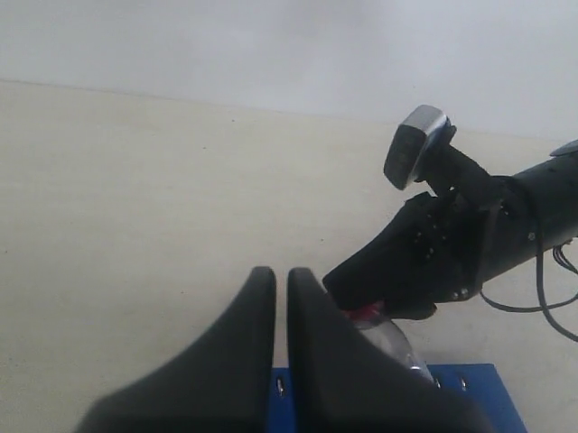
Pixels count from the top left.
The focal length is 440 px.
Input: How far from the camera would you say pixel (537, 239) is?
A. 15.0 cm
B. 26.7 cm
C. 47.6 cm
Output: B
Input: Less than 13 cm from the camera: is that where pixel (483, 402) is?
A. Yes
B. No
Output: B
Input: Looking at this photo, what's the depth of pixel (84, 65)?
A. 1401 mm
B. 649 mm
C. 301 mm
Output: B
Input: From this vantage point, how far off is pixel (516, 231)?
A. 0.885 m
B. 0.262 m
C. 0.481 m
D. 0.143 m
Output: B
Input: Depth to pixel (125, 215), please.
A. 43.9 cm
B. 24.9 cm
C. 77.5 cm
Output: A
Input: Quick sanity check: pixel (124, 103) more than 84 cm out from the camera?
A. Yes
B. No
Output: B
